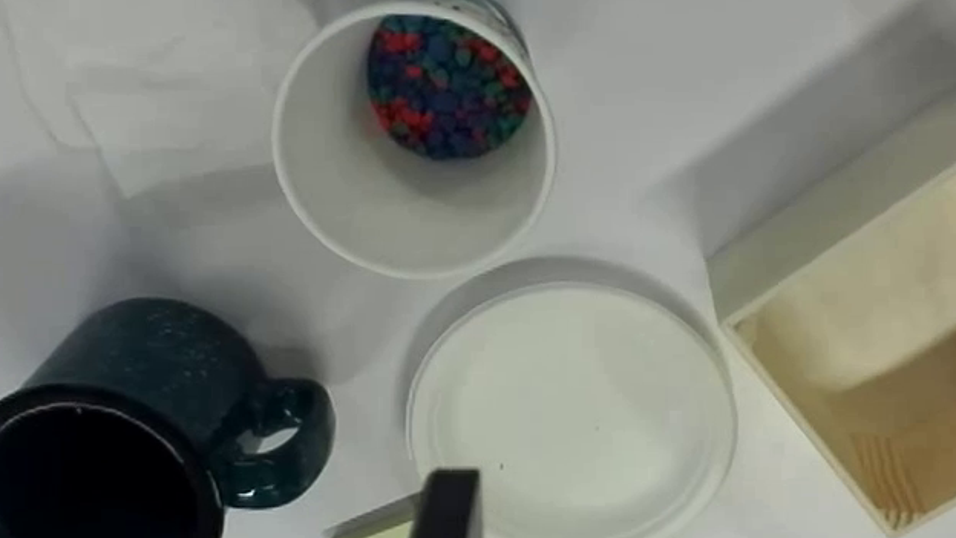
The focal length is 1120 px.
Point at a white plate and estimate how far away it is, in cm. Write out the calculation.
Position in the image: (570, 390)
Opposite edges: (472, 311), (679, 528)
Size in the image = √((679 - 472)² + (528 - 311)²) = 300 px
True size ≈ 14.4 cm
Distance from the camera = focal length · true size / size in the image = 1120 · 14.4 / 300 = 53.8 cm
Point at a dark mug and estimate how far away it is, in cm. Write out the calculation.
Position in the image: (108, 462)
Opposite edges: (52, 354), (222, 535)
Size in the image = √((222 - 52)² + (535 - 354)²) = 248 px
True size ≈ 10.0 cm
Distance from the camera = focal length · true size / size in the image = 1120 · 10.0 / 248 = 45.2 cm
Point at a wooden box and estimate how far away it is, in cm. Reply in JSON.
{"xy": [930, 321], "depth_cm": 49.2}
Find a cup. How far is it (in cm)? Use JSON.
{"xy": [420, 216], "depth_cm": 42.2}
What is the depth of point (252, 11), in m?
0.421
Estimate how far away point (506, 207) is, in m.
0.409
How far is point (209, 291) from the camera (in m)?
0.497
